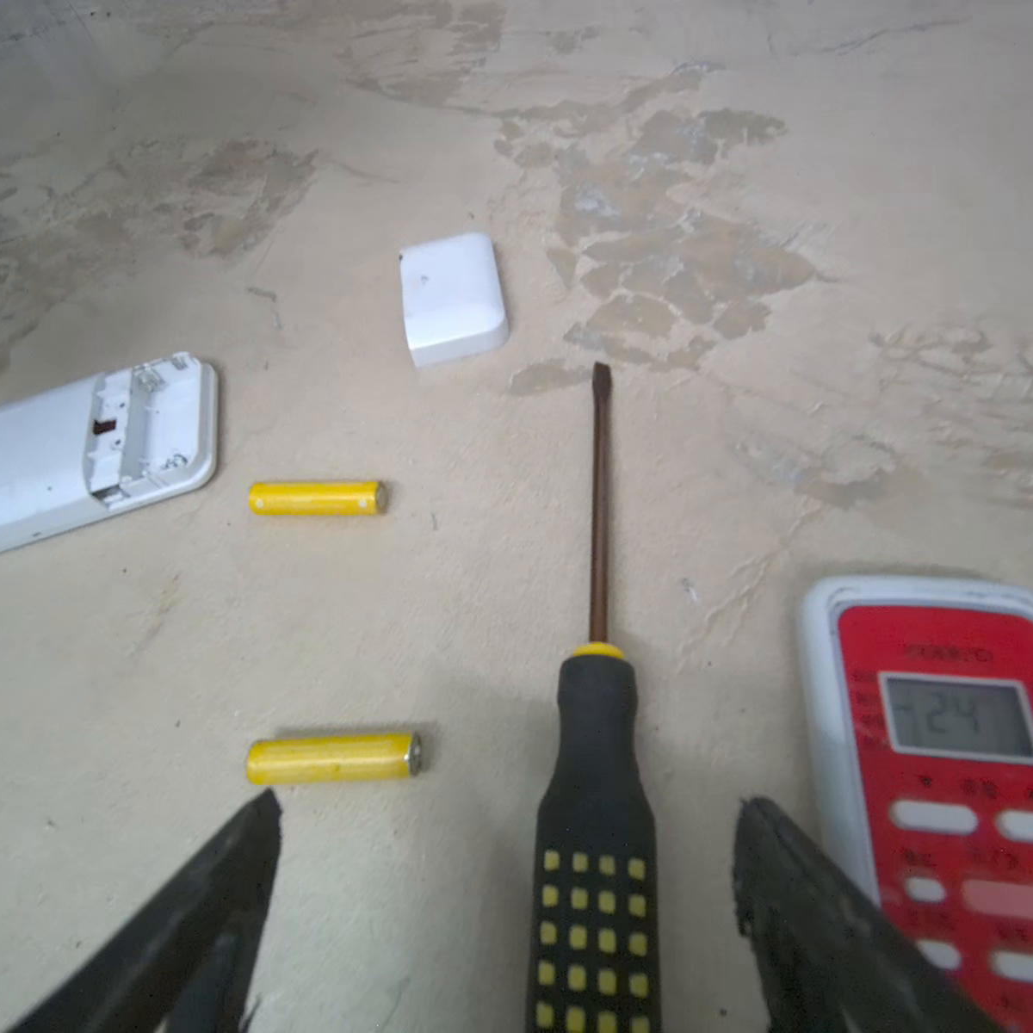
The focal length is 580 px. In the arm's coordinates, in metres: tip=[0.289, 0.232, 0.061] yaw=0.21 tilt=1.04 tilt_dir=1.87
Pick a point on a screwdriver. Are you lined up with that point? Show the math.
Screwdriver: at (596, 987)
Spot straight below the gripper: (524, 854)
Error right in the picture: about 0.013 m
Error up in the picture: about -0.020 m
Picture right, in the arm's axes = (cos(yaw), sin(yaw)) = (cos(0.21), sin(0.21)) = (0.978, 0.208)
Picture up, in the arm's axes = (-sin(yaw), cos(yaw)) = (-0.208, 0.978)
Move = error right * picture right + error up * picture up = 0.013 * (0.978, 0.208) + (-0.020) * (-0.208, 0.978) = (0.017, -0.017) m
Target = tip + move = (0.289, 0.232) + (0.017, -0.017) = (0.306, 0.215) m
Distance to move = sqrt(0.017^2 + (-0.017)^2) = 0.024 m
Lined up (within 0.02 m)? 0.024 >= 0.02, so no
